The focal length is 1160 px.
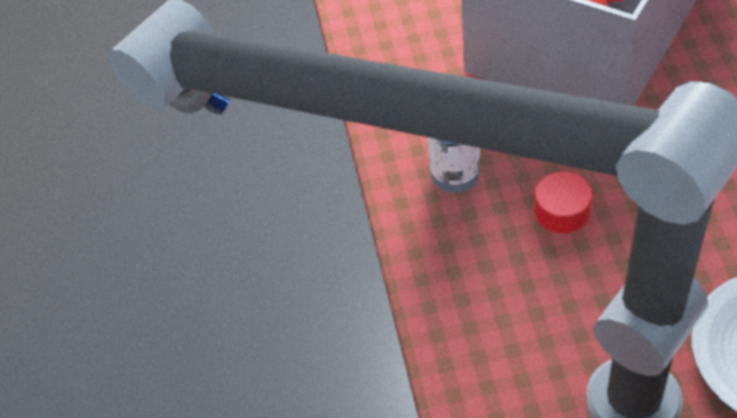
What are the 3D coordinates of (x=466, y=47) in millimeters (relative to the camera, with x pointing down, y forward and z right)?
(-188, 1359, 115)

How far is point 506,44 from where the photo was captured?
131.8cm

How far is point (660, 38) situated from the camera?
133.0cm

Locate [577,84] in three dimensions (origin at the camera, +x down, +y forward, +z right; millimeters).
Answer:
(-140, 1306, 234)

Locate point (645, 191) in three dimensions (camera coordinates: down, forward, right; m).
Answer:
(-0.012, 0.796, 0.188)

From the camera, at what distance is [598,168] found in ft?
2.669

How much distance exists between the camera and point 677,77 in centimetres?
135.8

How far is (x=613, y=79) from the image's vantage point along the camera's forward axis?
49.97 inches

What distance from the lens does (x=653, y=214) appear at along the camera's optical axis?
80.8 cm

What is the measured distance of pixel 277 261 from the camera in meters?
2.218

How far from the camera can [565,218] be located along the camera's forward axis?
4.007 ft

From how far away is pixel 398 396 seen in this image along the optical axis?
2027 mm

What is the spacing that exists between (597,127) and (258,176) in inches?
62.61
